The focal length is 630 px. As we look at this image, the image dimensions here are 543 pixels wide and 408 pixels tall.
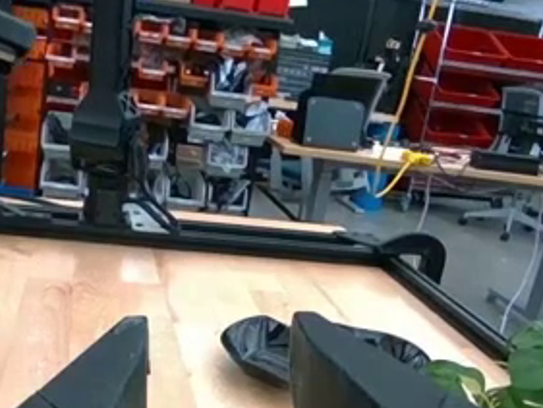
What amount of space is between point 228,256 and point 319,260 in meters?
0.121

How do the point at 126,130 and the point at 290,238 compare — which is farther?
the point at 290,238

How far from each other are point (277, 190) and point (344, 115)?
36.14 inches

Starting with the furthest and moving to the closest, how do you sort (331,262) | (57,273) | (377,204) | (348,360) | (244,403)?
(377,204)
(331,262)
(57,273)
(244,403)
(348,360)

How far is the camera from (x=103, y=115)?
2.296 ft

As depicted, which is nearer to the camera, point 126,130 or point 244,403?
point 244,403

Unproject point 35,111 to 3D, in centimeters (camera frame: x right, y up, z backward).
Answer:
(-97.1, 38.6, -247.9)

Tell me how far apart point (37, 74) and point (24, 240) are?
1918 mm

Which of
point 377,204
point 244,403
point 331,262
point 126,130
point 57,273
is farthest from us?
point 377,204

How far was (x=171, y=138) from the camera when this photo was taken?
236.8cm

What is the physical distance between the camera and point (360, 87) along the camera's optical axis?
2.543m

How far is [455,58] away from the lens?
3746 millimetres

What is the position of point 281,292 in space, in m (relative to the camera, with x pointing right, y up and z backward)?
(0.008, -0.097, -0.694)

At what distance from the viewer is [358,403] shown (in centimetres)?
7.9

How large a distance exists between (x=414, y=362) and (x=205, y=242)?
0.334 m

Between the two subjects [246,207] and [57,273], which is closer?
[57,273]

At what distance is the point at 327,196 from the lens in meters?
2.862

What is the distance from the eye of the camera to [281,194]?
10.703 feet

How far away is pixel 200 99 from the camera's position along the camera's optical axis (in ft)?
7.628

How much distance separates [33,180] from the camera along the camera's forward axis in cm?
251.0

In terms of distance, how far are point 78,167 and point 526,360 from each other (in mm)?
522

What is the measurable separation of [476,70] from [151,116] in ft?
7.200

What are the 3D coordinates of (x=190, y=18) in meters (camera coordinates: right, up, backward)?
(-0.298, 0.668, -2.275)
